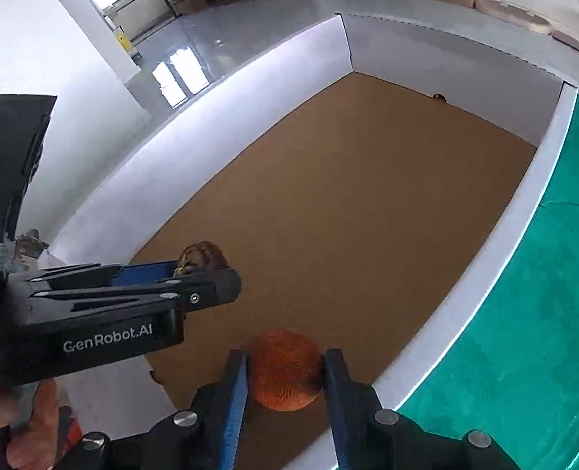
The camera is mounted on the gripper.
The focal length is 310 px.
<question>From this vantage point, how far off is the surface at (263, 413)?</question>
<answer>0.198 m from the camera.</answer>
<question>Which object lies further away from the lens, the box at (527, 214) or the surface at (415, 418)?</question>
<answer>The surface at (415, 418) is more distant.</answer>
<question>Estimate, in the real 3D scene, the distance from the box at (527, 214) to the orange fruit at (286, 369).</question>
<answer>The distance is about 0.142 m.</answer>
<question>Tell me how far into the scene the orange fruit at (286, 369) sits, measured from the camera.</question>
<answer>Its depth is about 0.109 m.</answer>
